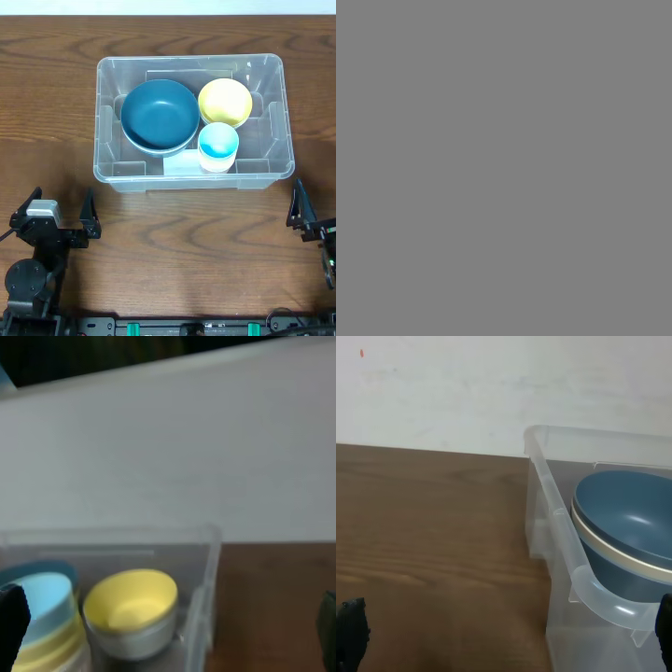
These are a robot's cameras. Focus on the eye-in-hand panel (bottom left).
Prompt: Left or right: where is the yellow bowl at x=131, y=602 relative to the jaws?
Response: left

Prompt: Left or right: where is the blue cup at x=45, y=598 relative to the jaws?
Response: left

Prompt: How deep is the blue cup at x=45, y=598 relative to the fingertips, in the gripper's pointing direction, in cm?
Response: 13.6 cm

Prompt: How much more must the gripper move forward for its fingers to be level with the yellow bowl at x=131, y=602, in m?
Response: 0.263 m

